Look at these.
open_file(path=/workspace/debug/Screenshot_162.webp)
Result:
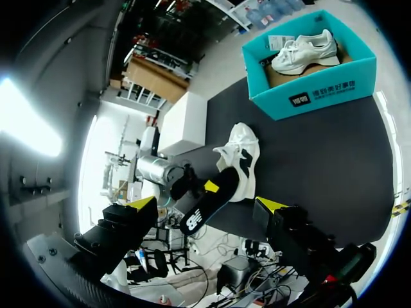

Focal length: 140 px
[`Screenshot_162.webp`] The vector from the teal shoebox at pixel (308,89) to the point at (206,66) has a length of 3.11 metres.
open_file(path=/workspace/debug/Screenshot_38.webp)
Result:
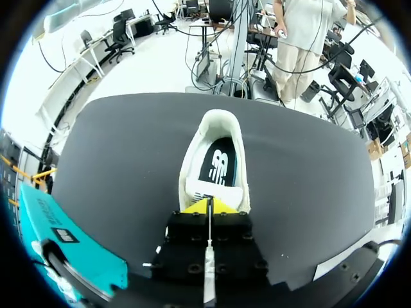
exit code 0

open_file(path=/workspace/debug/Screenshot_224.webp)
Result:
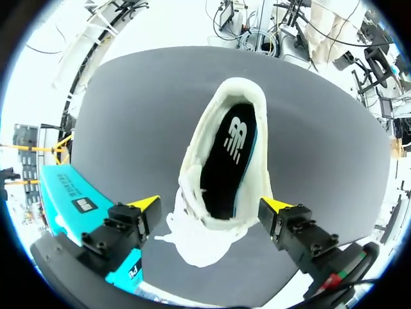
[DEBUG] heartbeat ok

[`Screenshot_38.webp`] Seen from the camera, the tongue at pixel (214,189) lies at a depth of 0.13 metres.
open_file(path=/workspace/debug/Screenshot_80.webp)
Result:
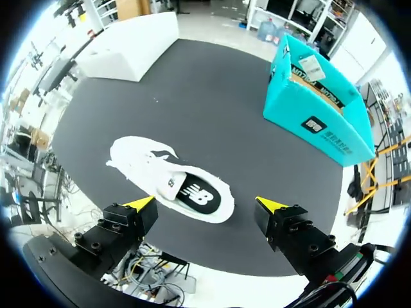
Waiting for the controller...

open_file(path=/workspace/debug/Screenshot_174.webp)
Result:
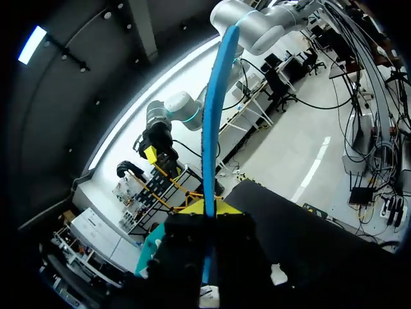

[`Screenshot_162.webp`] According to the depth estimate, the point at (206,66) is 2.74 metres from the camera.
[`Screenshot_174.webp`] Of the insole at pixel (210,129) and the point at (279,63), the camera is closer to the insole at pixel (210,129).
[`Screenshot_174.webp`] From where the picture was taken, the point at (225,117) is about 3.16 metres away.
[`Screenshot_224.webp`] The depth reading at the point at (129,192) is 0.25 metres.
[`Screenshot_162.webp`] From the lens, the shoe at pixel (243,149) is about 0.44 metres away.
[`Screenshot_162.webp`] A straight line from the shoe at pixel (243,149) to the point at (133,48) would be 3.48 metres long.
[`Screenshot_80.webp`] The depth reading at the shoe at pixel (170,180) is 0.22 metres.
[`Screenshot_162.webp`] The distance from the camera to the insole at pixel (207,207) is 0.35 metres.
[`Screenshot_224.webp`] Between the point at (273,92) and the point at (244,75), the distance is 0.06 metres.
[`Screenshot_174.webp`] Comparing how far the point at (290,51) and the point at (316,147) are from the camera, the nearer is the point at (316,147).
